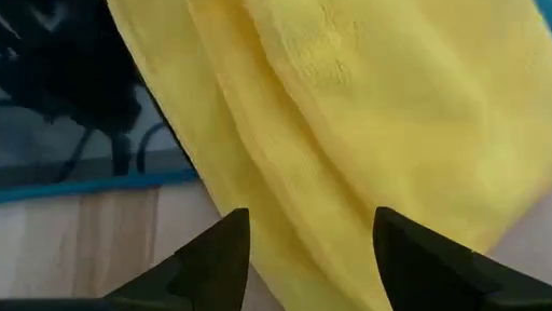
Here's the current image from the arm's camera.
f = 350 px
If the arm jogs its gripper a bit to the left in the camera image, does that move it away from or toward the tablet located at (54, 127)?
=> toward
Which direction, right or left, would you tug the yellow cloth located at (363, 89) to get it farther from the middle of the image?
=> right
